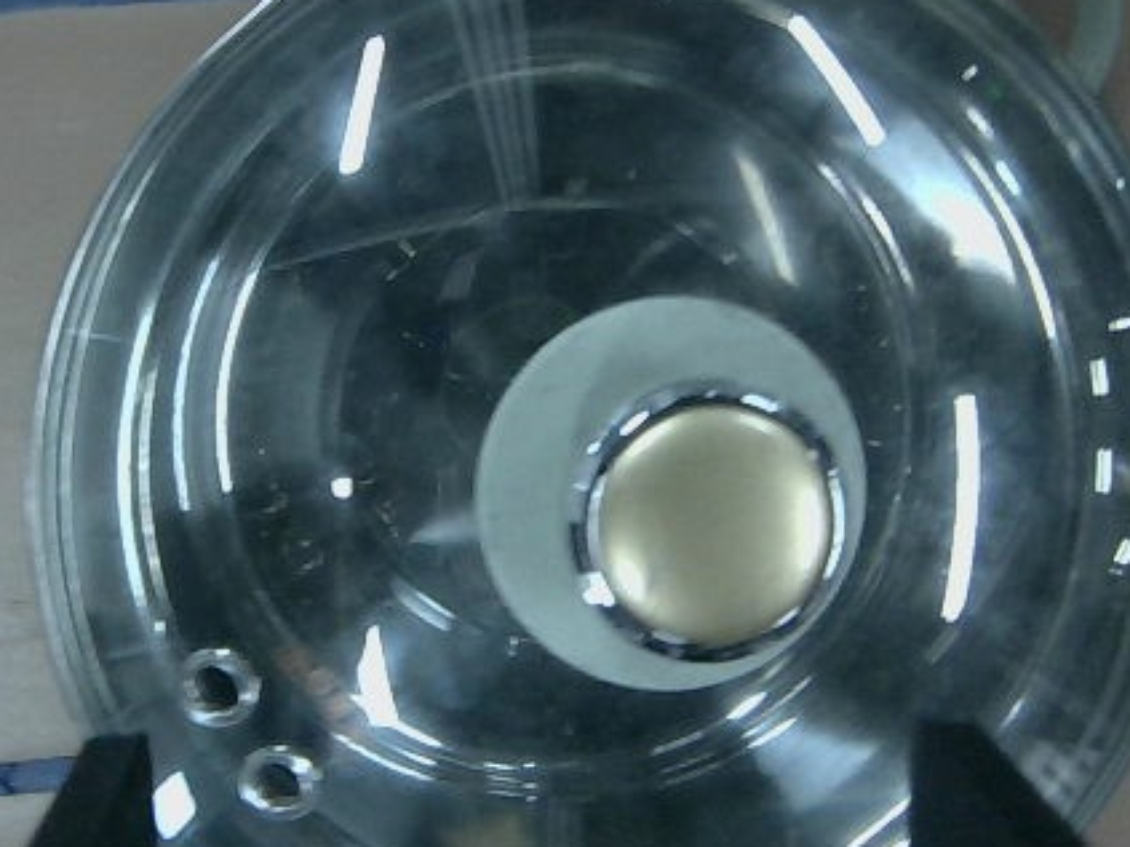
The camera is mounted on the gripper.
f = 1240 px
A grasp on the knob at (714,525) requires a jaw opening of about 37 mm.
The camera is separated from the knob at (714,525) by 192 mm.
